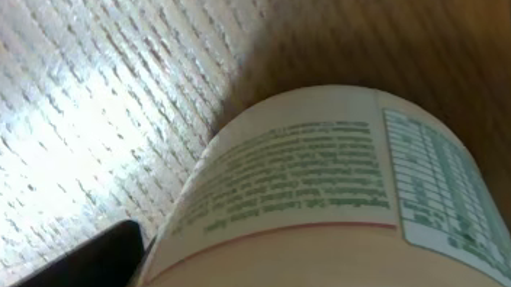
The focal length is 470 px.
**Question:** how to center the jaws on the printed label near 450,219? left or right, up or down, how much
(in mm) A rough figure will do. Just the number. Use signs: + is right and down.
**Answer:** (19, -23)

